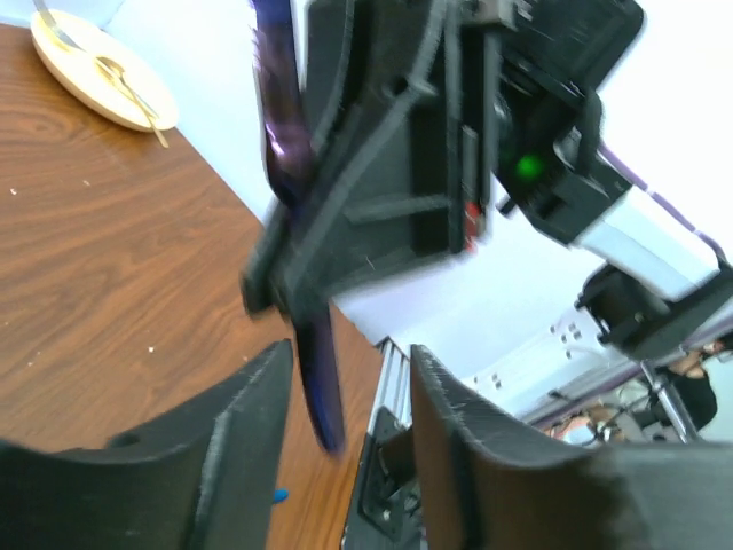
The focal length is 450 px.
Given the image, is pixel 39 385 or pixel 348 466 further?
pixel 348 466

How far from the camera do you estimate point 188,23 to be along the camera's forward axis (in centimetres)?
72.7

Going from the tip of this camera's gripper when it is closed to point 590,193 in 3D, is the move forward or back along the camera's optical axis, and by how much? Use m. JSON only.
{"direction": "forward", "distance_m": 0.113}

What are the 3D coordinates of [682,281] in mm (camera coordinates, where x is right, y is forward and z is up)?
(272, 390, -2)

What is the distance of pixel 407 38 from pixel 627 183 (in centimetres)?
20.1

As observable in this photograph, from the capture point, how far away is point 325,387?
5.56 inches

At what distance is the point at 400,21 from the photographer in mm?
145

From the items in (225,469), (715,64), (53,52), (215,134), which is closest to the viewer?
(225,469)

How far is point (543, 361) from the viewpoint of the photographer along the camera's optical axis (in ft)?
1.620

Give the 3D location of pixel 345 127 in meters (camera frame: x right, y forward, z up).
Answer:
(-0.009, 0.144, 0.049)

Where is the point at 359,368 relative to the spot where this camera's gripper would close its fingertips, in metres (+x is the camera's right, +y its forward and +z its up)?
(-0.016, 0.587, -0.123)

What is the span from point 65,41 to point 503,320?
804 mm

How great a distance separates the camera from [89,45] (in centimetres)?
63.5

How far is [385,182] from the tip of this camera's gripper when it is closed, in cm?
5.8

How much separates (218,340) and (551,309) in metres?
0.582

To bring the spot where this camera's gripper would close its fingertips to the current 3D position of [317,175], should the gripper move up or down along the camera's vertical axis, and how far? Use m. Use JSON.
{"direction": "up", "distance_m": 0.055}

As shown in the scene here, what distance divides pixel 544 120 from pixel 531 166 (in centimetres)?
2.6

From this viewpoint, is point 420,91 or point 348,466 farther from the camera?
point 348,466

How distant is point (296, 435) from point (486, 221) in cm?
42.2

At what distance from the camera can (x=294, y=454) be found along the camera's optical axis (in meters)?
0.503

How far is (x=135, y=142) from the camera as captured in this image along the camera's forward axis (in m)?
0.612

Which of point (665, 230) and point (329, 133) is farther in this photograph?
point (665, 230)

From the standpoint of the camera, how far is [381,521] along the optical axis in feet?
1.754

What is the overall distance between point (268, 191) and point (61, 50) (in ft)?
1.140

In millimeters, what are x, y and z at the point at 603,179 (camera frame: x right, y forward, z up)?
(138, 267, 60)

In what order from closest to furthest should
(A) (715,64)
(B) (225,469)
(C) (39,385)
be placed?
1. (B) (225,469)
2. (C) (39,385)
3. (A) (715,64)

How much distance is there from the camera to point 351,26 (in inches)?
6.10
